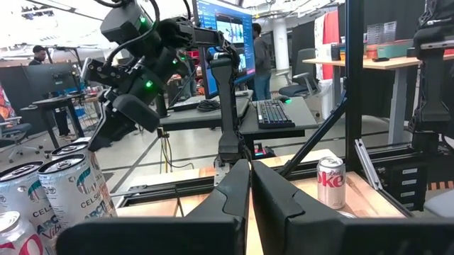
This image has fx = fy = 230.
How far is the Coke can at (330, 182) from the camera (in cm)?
53.1
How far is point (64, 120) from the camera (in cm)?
374.9
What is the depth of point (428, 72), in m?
0.655
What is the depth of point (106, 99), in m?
0.384
